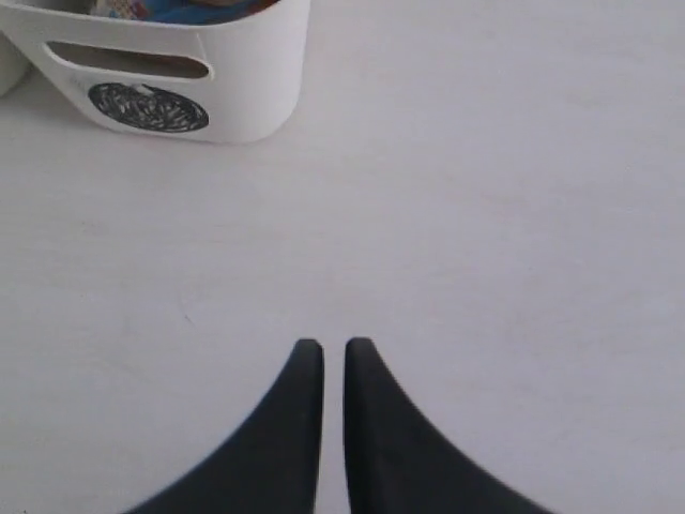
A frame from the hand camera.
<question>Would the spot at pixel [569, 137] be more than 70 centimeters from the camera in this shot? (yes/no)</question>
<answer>no</answer>
